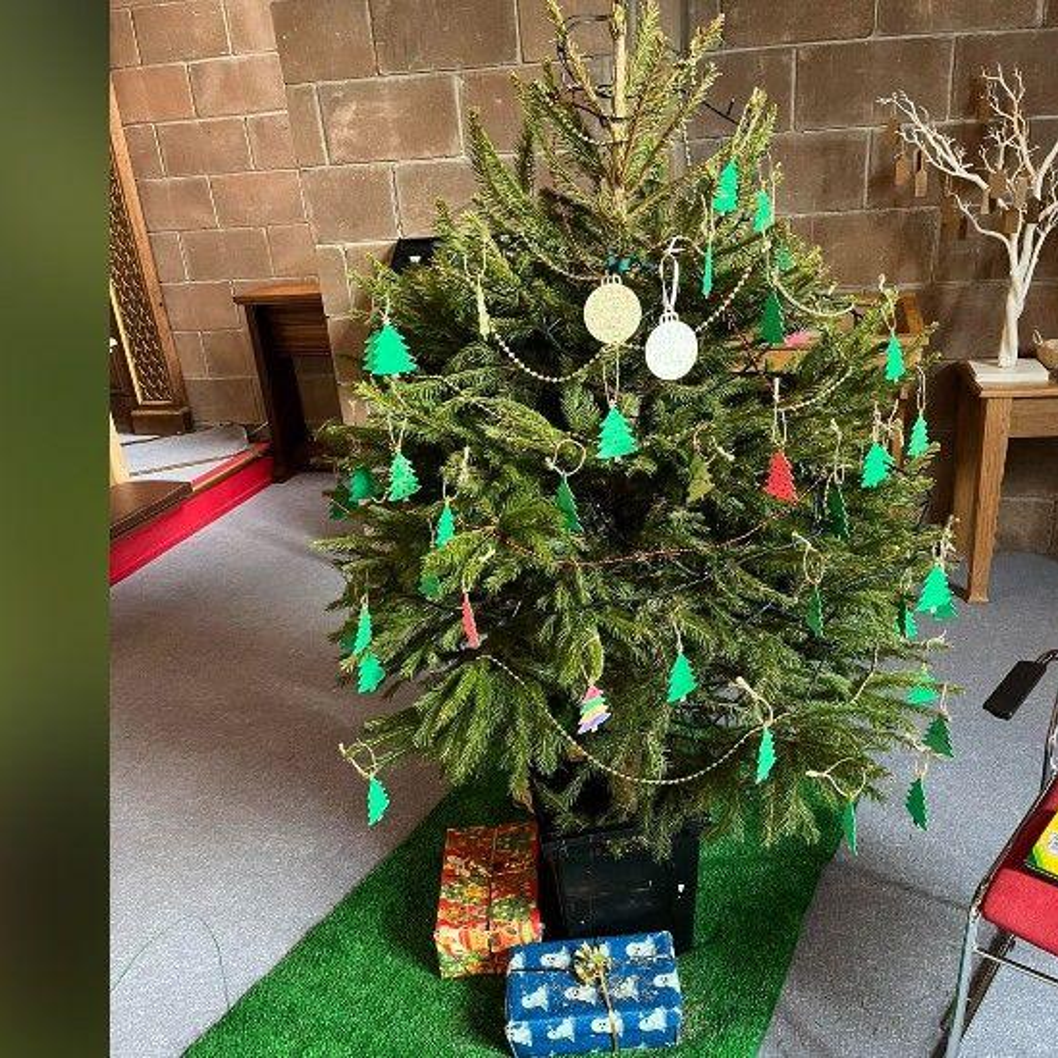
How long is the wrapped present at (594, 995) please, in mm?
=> 292 mm
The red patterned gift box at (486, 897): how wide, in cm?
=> 18.0 cm
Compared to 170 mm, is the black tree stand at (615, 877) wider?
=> Yes
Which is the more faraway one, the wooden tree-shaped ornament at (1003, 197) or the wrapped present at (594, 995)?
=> The wooden tree-shaped ornament
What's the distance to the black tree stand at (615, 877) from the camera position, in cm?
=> 217.1 cm
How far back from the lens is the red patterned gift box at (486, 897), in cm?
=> 228.4 cm
